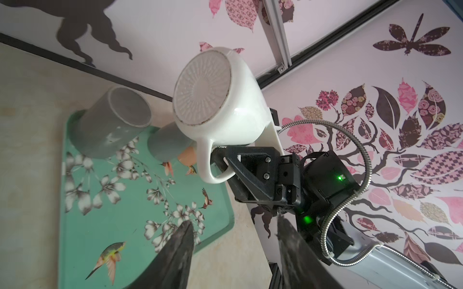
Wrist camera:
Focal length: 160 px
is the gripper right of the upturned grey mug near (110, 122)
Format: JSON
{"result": true}

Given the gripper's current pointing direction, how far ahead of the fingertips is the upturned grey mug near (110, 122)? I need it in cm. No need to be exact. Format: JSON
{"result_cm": 17}

